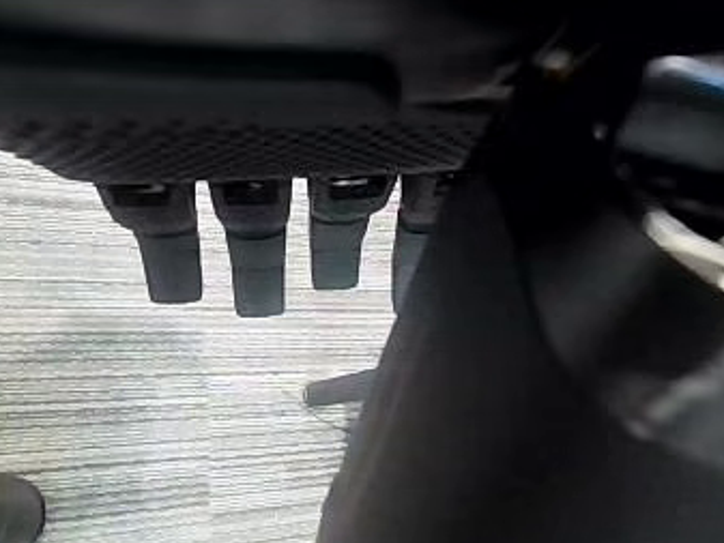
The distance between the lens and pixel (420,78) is 67 millimetres.
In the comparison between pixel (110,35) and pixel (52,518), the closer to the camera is pixel (110,35).
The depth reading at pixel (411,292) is 75 millimetres.
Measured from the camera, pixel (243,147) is 83 millimetres away.
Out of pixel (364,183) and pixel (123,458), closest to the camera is pixel (364,183).
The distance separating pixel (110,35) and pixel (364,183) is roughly 66 millimetres.
